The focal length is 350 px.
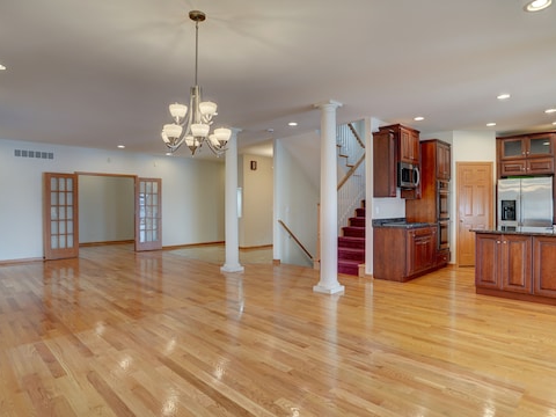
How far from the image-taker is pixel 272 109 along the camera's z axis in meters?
5.28

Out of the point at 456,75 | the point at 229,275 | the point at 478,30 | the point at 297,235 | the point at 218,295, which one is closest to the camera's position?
the point at 478,30

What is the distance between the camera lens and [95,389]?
8.08ft

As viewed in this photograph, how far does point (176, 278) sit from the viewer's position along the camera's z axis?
6.19 metres

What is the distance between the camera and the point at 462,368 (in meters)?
2.63

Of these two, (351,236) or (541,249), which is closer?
(541,249)

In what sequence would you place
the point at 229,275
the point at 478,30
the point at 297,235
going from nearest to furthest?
1. the point at 478,30
2. the point at 229,275
3. the point at 297,235

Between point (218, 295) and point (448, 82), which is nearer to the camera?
point (448, 82)

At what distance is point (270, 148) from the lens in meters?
9.24

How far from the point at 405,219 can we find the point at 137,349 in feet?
17.5

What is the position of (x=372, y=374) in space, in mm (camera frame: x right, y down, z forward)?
(695, 1218, 2576)

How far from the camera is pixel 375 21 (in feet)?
8.89

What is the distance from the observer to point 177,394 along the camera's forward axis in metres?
2.37

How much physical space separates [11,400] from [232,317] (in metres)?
2.01

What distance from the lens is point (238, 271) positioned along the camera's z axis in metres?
6.71

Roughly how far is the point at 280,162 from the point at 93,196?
6.62 meters

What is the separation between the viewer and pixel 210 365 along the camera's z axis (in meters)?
2.79

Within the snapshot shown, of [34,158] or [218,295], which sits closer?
[218,295]

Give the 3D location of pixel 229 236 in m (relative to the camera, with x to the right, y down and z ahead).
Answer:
(-0.91, 0.54, 6.81)

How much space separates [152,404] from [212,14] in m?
2.72

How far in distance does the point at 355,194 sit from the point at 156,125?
4174 millimetres

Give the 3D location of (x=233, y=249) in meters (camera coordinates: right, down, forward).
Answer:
(-0.84, 0.78, 6.79)

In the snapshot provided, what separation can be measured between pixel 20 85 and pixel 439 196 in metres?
6.62
